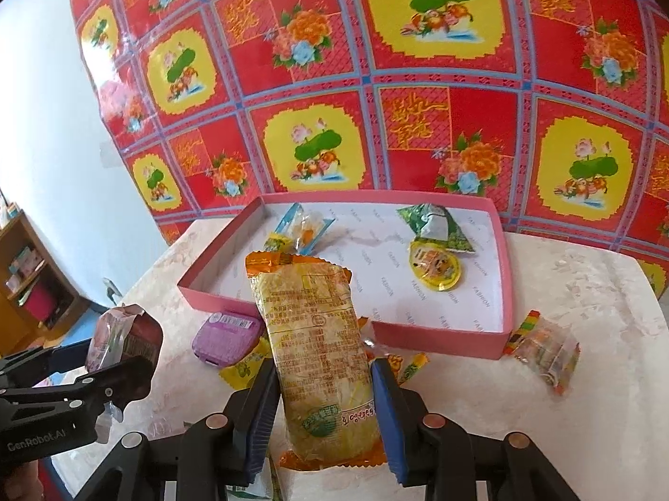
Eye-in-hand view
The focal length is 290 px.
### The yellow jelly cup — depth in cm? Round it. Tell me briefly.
22 centimeters from the camera.

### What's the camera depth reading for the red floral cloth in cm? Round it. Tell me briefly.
That's 22 centimeters.

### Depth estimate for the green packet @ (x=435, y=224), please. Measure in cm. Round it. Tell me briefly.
23 centimeters or so.

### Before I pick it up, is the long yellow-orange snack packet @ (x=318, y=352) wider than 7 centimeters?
no

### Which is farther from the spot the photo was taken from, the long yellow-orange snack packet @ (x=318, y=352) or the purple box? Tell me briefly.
The purple box is deeper.

